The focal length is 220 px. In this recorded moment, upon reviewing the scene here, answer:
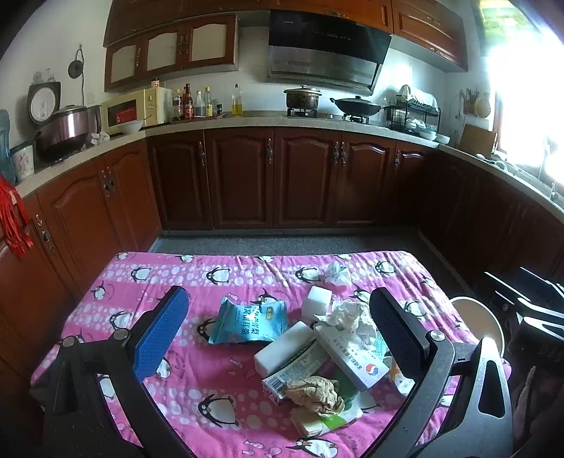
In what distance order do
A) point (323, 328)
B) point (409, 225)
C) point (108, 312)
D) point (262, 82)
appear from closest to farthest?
point (323, 328)
point (108, 312)
point (262, 82)
point (409, 225)

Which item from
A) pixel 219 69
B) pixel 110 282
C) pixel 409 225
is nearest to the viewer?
pixel 110 282

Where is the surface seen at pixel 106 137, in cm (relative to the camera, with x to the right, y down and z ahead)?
(-94.7, -51.2, 83.4)

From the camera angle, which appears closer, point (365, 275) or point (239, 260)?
point (365, 275)

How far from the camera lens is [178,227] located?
4.664 feet

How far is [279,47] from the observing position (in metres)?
1.176

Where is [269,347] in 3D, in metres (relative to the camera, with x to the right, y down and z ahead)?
(-0.012, 0.152, 0.255)

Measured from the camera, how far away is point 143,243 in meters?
1.151

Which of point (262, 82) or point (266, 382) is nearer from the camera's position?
point (266, 382)

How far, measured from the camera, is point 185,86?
118.7cm

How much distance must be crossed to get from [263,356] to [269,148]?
3.791 feet

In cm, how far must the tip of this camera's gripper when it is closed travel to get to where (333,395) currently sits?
17.7

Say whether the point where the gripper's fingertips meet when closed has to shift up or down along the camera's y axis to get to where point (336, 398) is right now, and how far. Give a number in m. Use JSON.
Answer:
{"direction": "down", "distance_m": 0.158}

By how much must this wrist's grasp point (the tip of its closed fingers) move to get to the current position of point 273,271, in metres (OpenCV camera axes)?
(-0.012, 0.053, 0.336)

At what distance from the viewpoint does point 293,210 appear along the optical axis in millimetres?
1434

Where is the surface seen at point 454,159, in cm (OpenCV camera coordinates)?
(120.7, -49.5, 107.2)

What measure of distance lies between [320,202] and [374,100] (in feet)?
3.676

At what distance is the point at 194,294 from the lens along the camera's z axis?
39.8 cm

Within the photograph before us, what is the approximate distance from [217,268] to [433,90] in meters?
2.468

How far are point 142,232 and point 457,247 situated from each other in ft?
6.761

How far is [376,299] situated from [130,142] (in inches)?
51.35

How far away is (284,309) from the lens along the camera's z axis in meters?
0.349

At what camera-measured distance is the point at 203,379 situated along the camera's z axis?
25.1 cm

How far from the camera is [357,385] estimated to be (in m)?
0.200

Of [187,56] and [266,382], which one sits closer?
[266,382]

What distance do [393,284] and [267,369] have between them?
337mm

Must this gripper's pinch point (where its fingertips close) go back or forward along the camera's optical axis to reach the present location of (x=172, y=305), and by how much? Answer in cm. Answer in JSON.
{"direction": "back", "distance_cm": 3.7}
